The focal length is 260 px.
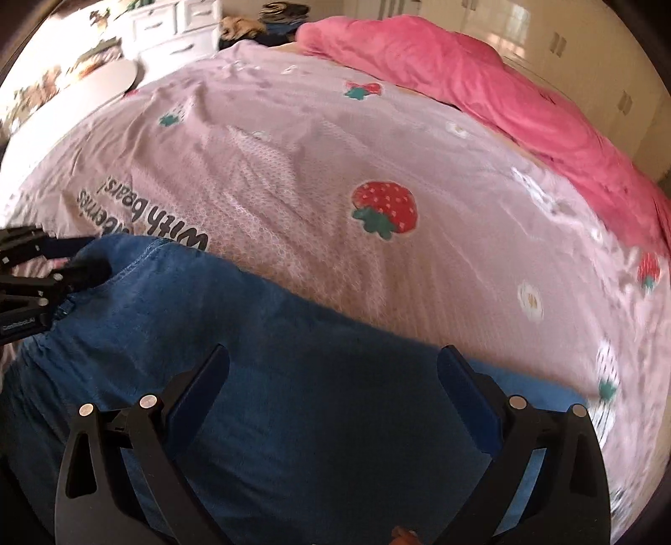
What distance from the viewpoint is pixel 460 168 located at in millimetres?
250

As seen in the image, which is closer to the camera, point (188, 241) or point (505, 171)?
point (188, 241)

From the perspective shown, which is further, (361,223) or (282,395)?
(361,223)

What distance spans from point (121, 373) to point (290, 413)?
8.9 cm

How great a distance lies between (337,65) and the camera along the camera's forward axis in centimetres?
35.9

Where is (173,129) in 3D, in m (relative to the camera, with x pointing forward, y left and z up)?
(0.229, 0.192, 0.177)

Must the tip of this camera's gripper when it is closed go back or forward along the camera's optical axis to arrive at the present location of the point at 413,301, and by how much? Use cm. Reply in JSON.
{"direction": "forward", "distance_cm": 3.1}

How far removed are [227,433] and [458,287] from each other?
17.1cm

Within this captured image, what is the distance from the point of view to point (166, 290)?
0.114 metres

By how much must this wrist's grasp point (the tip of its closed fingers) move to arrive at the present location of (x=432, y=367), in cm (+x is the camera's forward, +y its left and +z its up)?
(0.3, -5.5, -1.5)

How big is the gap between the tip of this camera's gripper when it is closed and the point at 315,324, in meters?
0.016

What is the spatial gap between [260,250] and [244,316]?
0.053m

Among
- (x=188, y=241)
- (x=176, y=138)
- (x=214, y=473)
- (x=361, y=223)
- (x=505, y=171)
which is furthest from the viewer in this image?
(x=505, y=171)

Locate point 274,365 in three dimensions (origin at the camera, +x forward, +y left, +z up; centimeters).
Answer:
(11.9, 2.9, -4.4)

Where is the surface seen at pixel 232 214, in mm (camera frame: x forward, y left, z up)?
(175, 74, 45)

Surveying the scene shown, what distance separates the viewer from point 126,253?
12.4 cm

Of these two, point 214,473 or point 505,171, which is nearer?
point 214,473

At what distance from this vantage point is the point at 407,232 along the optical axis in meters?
0.188

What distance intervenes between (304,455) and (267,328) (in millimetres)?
67

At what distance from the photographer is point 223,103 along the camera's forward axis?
0.266m

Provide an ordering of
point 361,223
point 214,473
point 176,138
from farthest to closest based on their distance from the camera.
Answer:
point 176,138
point 361,223
point 214,473

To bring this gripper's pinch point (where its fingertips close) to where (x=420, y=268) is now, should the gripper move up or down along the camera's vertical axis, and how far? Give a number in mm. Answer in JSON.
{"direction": "up", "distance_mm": 42}

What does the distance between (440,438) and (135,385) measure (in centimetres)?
16.0

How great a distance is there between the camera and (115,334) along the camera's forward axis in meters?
0.096

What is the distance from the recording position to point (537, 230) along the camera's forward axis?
0.732 ft

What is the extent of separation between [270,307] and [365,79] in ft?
1.314

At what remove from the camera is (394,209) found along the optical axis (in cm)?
20.0
